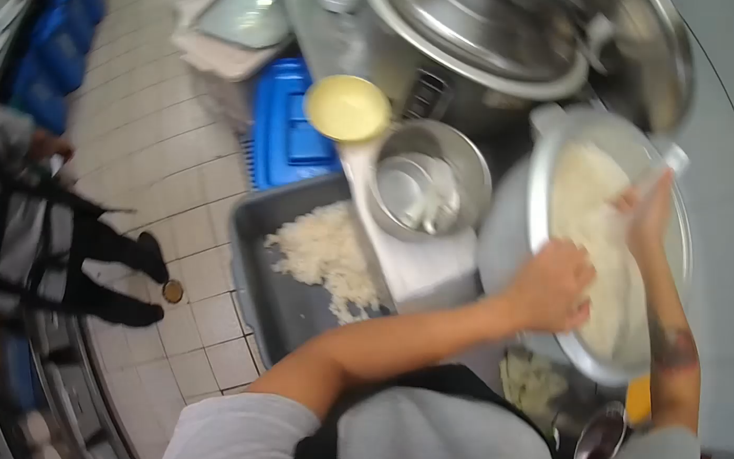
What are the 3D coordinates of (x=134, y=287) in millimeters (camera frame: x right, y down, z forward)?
(-1099, 274, 1220)

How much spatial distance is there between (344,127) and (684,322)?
0.625 meters

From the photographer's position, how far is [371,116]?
58.4 centimetres

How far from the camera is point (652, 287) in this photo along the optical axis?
276mm

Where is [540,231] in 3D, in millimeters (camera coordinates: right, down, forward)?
(211, 2, 353)

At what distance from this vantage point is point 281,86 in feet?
3.021

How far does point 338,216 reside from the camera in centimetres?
78.7

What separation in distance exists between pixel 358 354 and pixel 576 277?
0.249 m

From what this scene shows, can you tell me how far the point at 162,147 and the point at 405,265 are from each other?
163.5 cm

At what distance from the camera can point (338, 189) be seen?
2.544 ft

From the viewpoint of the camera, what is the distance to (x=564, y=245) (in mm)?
323

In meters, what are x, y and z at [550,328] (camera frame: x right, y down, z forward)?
(0.204, 0.113, 0.309)

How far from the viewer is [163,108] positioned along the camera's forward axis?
60.45 inches

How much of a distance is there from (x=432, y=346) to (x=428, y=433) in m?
0.110

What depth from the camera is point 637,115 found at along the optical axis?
429 millimetres

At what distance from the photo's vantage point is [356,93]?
0.575 meters

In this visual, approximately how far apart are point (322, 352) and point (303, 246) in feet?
1.720

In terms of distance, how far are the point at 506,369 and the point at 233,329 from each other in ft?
3.709
